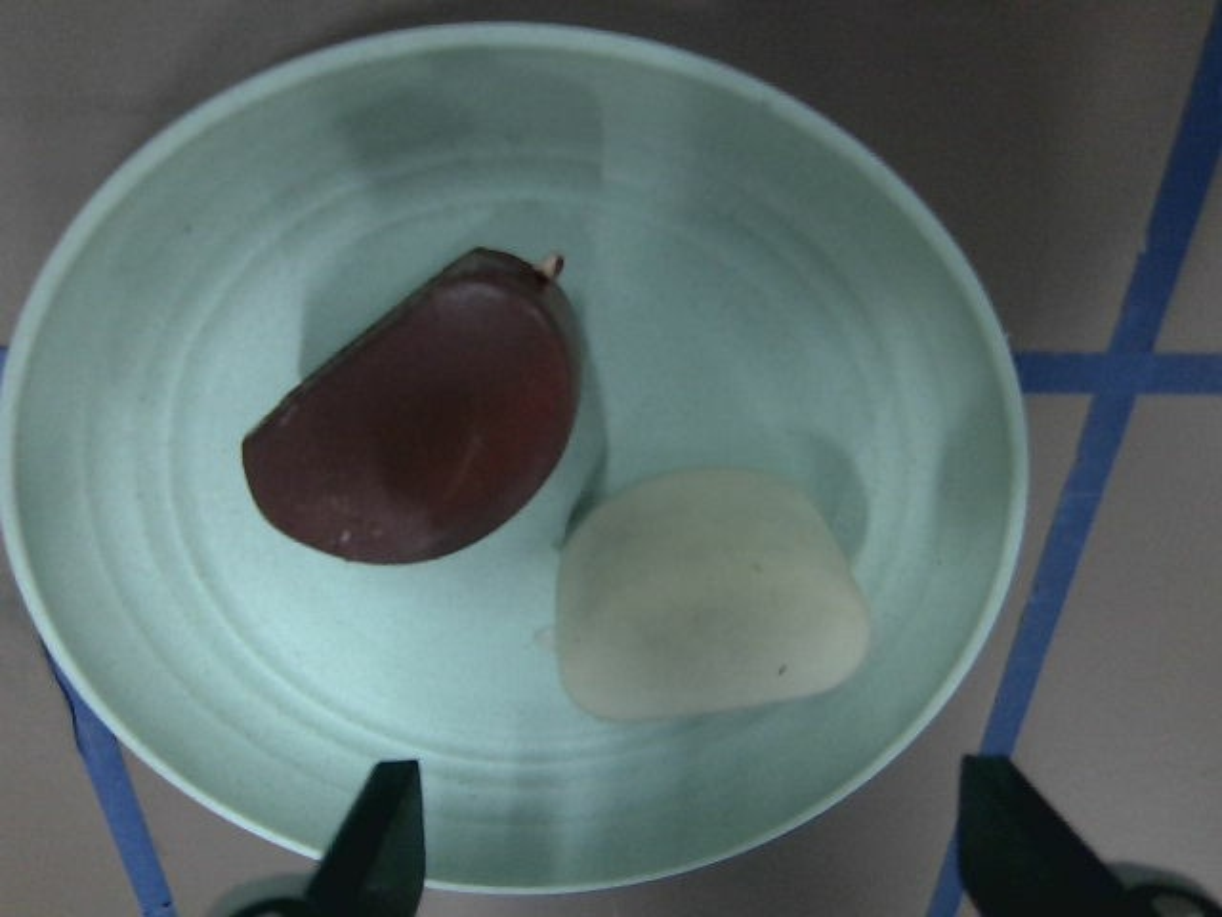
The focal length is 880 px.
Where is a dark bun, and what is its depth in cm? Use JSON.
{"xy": [421, 442], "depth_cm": 14.5}
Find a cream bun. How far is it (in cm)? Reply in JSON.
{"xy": [707, 597], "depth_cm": 16.3}
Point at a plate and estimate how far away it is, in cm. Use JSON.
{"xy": [764, 247], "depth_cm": 16.8}
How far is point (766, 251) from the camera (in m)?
0.169
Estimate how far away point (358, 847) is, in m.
0.117
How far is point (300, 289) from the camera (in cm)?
16.8
